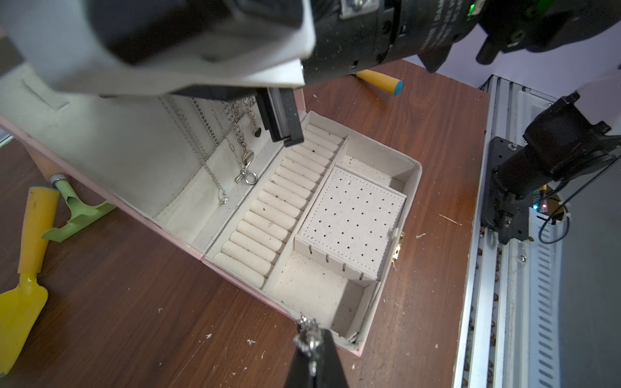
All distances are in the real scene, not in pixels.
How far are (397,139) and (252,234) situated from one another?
316 millimetres

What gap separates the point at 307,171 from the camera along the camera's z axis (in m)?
0.284

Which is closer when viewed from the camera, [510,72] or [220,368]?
[220,368]

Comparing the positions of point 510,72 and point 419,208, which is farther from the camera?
point 510,72

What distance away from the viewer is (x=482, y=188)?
0.380 m

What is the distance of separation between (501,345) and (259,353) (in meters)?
0.310

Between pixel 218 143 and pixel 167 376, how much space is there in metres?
0.242

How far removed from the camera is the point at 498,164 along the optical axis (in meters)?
0.395

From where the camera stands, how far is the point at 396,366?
0.261 metres

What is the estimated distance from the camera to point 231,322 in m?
0.263

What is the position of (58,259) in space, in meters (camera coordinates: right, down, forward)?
(-0.323, 0.063, 0.277)

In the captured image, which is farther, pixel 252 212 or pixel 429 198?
pixel 429 198

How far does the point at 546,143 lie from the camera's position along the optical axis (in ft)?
0.970

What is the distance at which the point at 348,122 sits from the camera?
0.415 m

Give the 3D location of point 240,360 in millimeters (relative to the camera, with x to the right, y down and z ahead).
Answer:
(-80, 164, 248)

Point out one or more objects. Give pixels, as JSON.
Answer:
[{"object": "bunched silver jewelry chain", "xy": [305, 341]}, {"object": "yellow trowel", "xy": [23, 269]}]

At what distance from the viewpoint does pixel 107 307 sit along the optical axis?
260 mm

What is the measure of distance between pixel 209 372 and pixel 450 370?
0.932ft
